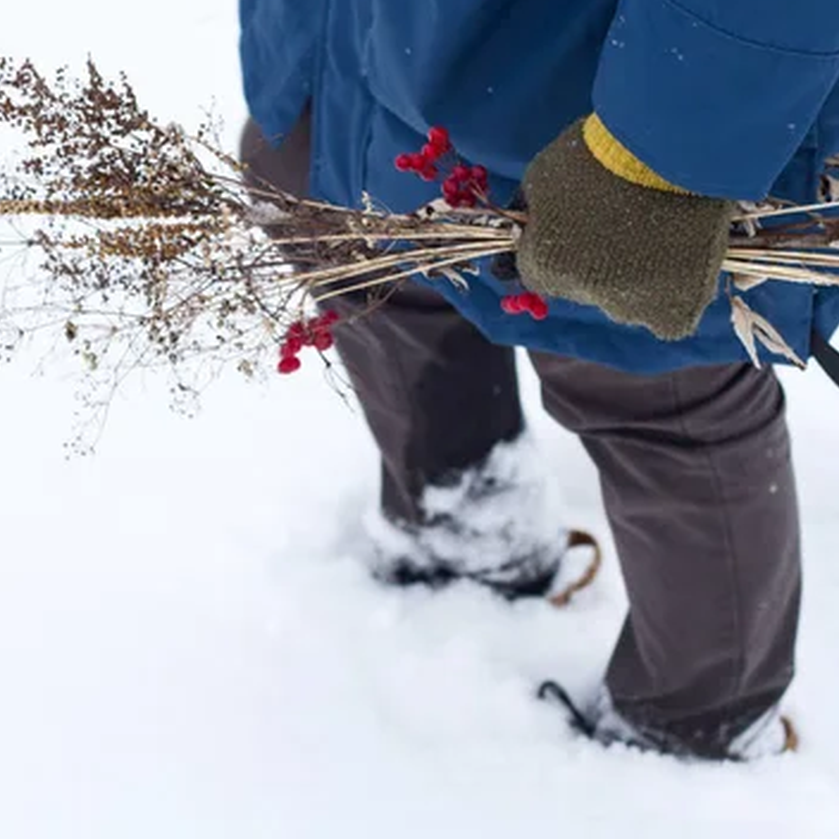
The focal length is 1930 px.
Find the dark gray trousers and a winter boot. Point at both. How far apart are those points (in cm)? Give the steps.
Dark gray trousers: at (649, 485), depth ≈ 138.9 cm
Winter boot: at (668, 744), depth ≈ 157.2 cm
Difference across the image ≈ 22.9 cm
Depth difference = 157.2 − 138.9 = 18.3 cm
Total distance = √(difference across the image² + depth difference²) = √(22.9² + 18.3²) = 29.3 cm
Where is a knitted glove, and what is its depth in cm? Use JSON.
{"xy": [620, 234], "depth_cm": 114.0}
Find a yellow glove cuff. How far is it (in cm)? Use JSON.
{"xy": [623, 158], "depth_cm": 113.1}
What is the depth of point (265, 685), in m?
1.677
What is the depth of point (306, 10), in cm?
137.0
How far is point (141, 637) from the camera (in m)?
1.717
